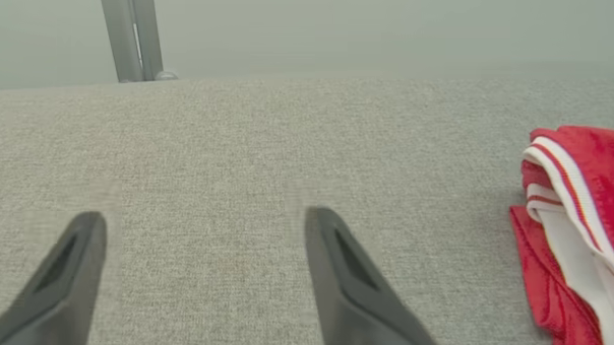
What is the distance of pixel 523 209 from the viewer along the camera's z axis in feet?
0.891

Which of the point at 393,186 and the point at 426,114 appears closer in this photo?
the point at 393,186

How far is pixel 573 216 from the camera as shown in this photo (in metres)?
0.224

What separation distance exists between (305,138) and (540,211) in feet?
0.449

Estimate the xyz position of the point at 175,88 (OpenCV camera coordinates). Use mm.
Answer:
(-110, -71, 413)

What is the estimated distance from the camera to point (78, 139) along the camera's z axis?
0.321 meters

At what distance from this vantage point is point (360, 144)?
0.329m

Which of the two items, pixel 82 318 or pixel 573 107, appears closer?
pixel 82 318

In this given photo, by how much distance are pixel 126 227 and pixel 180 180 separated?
48mm

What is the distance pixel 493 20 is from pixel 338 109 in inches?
18.72

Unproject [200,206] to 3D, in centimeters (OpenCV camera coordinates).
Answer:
(-5.7, 1.8, 26.6)

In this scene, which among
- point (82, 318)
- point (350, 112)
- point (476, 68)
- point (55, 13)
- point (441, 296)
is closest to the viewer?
point (82, 318)

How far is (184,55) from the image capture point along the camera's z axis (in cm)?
73.4

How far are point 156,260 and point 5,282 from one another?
73 millimetres

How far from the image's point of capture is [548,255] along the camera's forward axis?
0.245m

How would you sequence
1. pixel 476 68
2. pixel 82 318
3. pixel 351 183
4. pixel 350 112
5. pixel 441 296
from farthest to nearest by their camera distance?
pixel 476 68
pixel 350 112
pixel 351 183
pixel 441 296
pixel 82 318

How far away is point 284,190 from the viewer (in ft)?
0.931

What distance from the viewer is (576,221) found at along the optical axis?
22.3cm

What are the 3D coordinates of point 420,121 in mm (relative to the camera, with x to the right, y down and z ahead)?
(72, -34, 360)

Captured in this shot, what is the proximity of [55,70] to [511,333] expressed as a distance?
698 millimetres

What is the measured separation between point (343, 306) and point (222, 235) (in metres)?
0.170

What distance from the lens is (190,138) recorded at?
327mm

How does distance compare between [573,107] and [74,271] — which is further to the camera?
[573,107]
